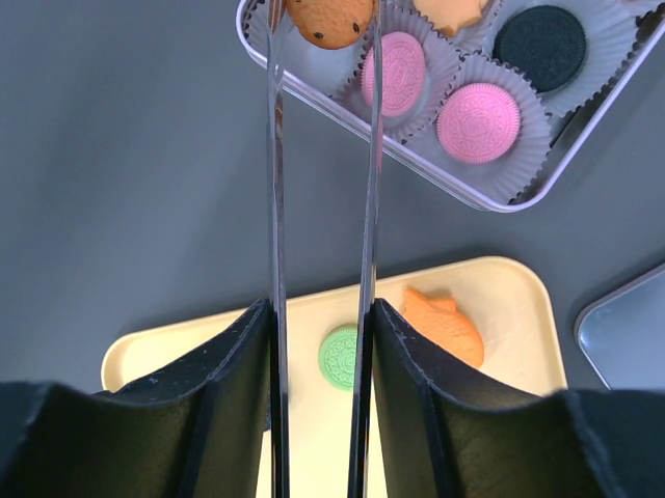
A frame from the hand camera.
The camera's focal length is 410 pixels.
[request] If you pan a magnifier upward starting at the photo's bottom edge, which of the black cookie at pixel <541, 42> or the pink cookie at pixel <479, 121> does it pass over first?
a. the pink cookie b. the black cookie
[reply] a
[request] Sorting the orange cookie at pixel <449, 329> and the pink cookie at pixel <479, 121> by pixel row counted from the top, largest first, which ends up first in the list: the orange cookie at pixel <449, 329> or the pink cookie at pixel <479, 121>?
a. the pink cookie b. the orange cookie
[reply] b
